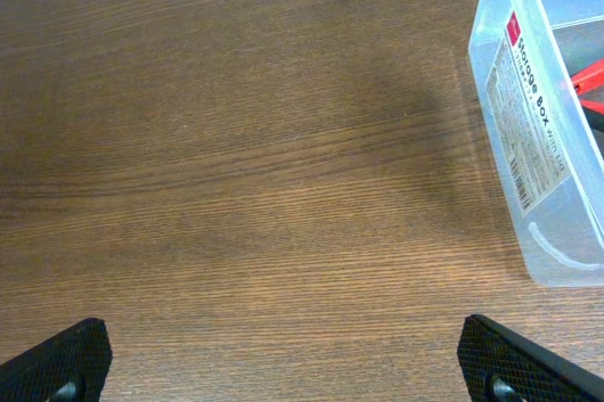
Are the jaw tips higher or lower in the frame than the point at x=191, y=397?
higher

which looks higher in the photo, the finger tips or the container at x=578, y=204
the container at x=578, y=204

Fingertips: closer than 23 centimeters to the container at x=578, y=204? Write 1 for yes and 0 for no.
1

